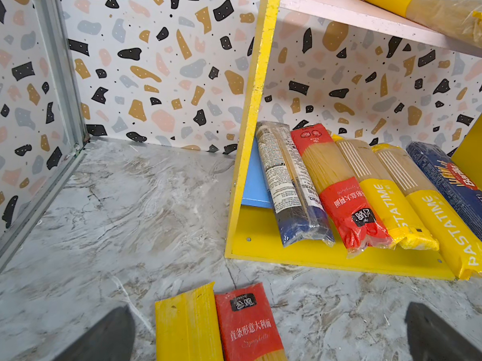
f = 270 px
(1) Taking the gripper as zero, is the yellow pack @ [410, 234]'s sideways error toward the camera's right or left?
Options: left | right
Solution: right
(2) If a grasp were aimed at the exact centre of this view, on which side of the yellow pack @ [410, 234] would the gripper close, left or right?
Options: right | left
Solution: left
